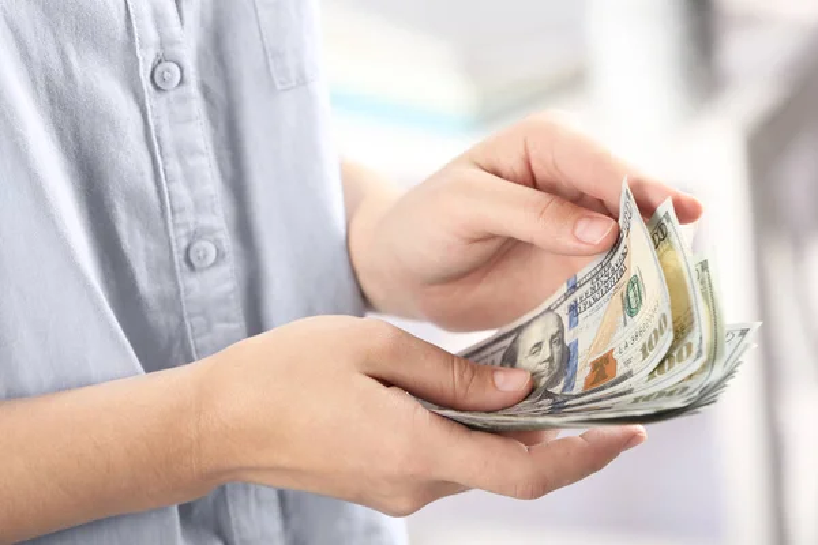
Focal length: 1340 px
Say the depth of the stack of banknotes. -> Roughly 55.3 cm from the viewpoint.
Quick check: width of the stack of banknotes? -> About 6.9 cm, judging by the image.
